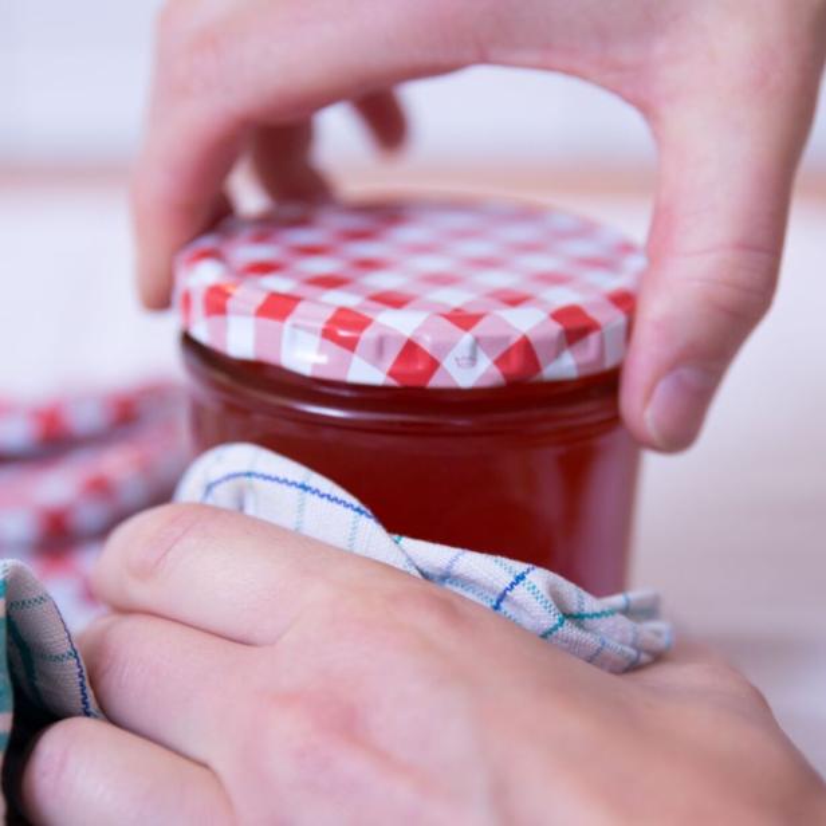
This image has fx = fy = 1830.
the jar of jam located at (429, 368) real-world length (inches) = 3.5
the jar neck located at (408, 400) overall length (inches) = 3.0
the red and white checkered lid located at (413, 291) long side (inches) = 3.3
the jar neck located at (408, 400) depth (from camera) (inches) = 12.8
